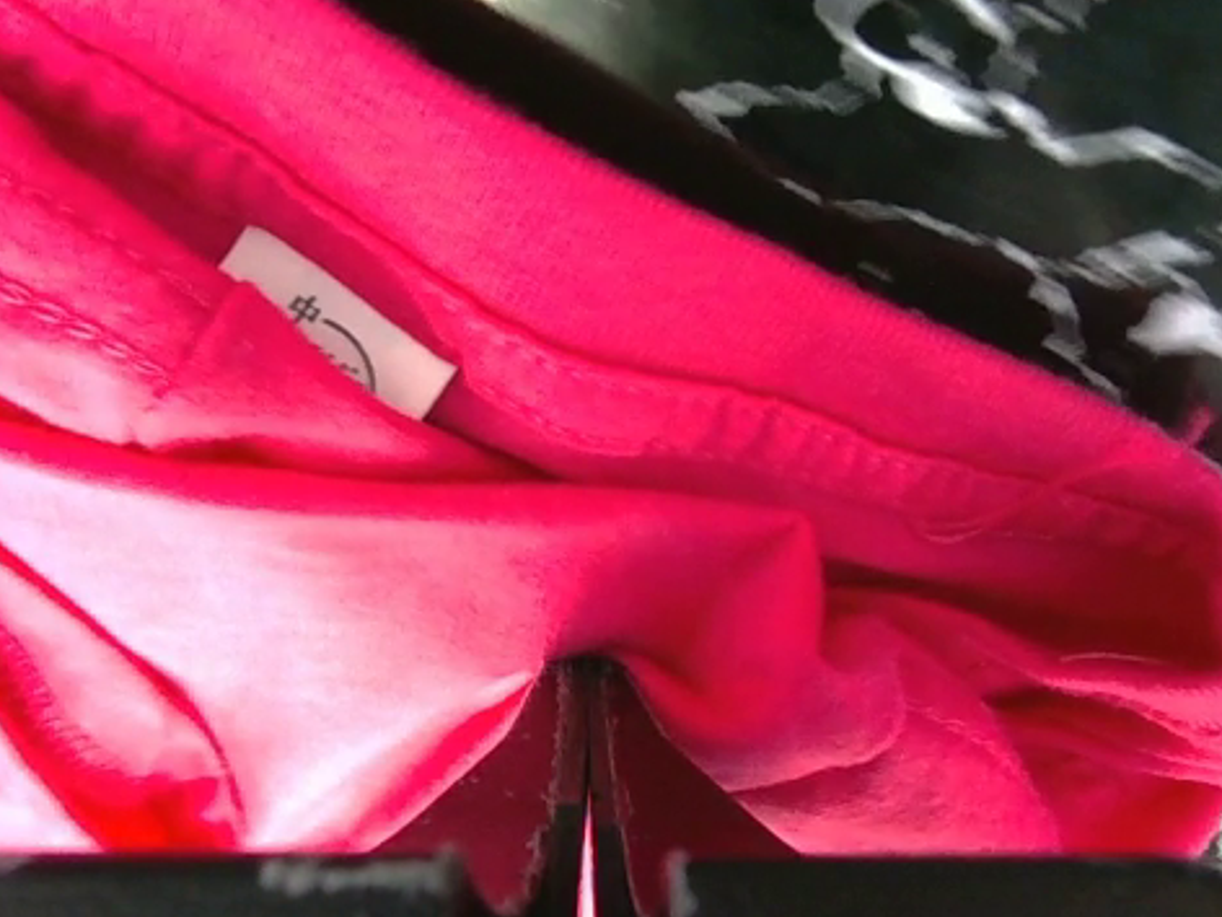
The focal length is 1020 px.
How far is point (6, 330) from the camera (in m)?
0.102
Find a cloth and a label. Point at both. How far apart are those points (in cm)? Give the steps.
Cloth: pixel (117, 581), depth: about 12.4 cm
Label: pixel (332, 317), depth: about 10.2 cm
Gap across the image: about 4.2 cm
Depth gap = 12.4 - 10.2 = 2.2 cm
Total distance = sqrt(gap across the image^2 + depth gap^2) = sqrt(4.2^2 + 2.2^2) = 4.7 cm
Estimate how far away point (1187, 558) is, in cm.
10.9
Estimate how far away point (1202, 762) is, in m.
0.124
